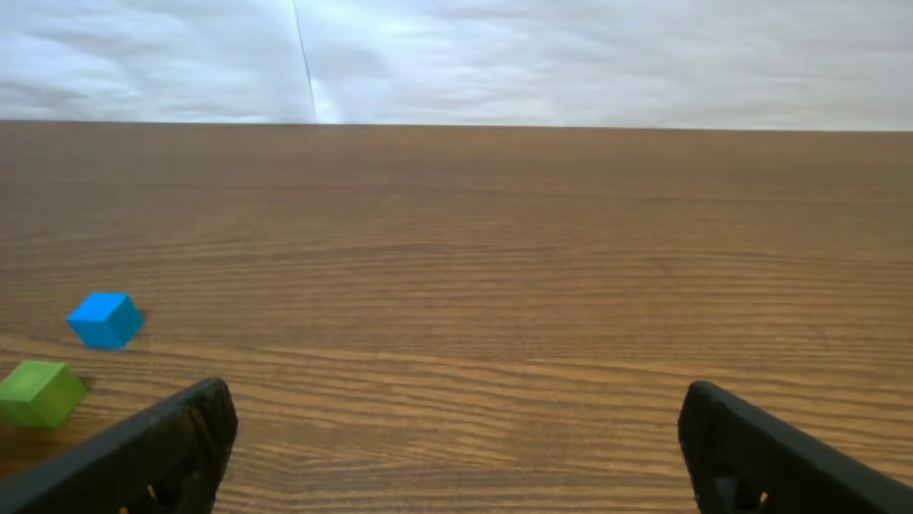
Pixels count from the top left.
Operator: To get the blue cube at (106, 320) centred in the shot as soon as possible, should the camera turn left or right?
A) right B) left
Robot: B
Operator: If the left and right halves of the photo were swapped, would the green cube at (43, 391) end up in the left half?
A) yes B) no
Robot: B
